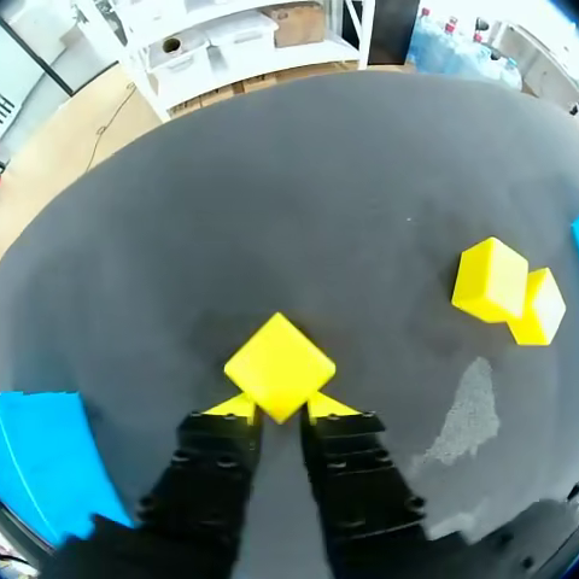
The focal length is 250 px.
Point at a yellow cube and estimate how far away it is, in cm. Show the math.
Pixel: (278, 368)
Edge pixels: (249, 340), (309, 397)
Size in pixels = √((309 − 249)² + (397 − 340)²) = 83 px
Physical size ≈ 3.3 cm
Distance from the camera = focal length × physical size ÷ size in pixels = 250 × 3.3 ÷ 83 = 9.9 cm
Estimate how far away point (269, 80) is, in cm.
94.3
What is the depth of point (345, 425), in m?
0.081
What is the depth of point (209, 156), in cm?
13.7
